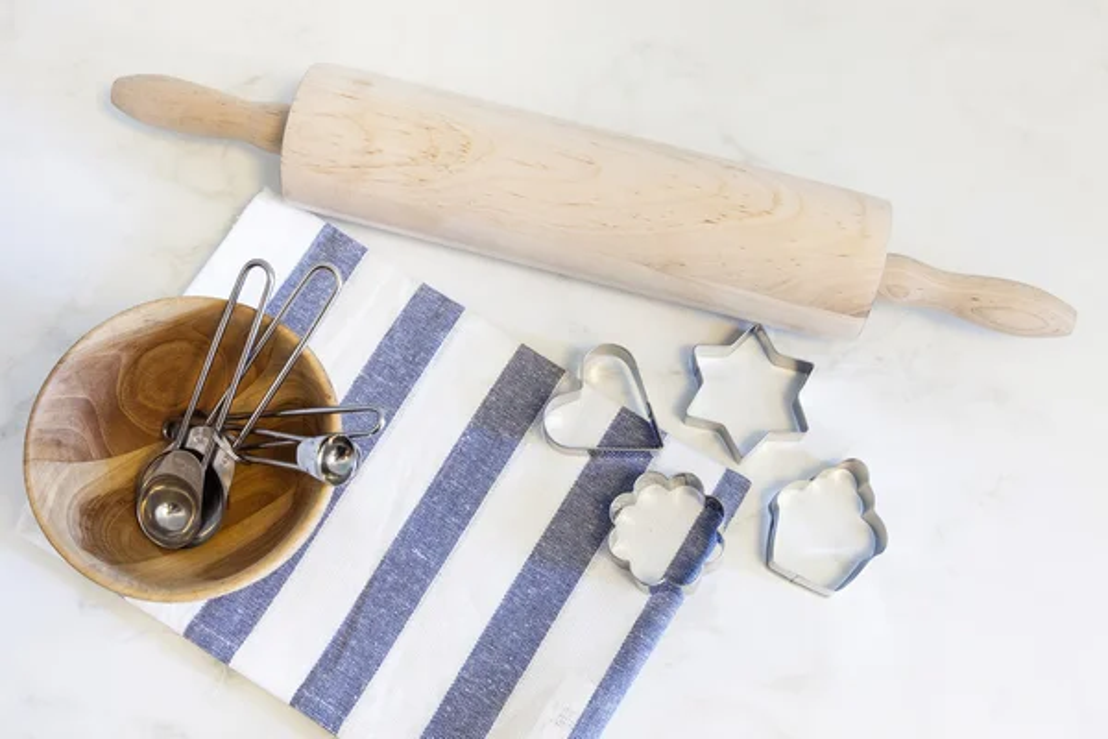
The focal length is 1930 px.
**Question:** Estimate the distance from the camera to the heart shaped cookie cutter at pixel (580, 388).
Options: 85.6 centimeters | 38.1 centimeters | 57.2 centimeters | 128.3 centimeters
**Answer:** 85.6 centimeters

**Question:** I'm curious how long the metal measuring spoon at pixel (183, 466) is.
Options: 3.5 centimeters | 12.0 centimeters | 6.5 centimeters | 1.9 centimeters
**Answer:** 12.0 centimeters

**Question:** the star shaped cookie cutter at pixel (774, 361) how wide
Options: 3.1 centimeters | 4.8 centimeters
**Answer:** 4.8 centimeters

